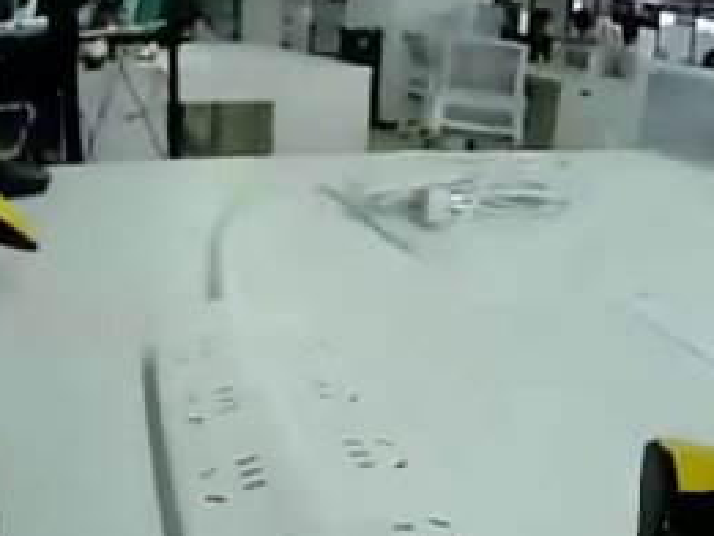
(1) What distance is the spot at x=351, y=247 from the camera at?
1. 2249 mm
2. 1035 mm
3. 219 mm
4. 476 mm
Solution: 4
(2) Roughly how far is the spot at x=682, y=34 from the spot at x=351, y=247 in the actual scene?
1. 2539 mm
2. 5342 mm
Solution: 2
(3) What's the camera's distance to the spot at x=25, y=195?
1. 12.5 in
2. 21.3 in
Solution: 2
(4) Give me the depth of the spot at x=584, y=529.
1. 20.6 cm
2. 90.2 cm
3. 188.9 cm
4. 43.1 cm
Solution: 1
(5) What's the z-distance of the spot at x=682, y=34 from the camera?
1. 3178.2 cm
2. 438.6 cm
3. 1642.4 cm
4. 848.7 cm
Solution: 2
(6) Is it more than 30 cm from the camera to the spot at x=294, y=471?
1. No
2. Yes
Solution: 1
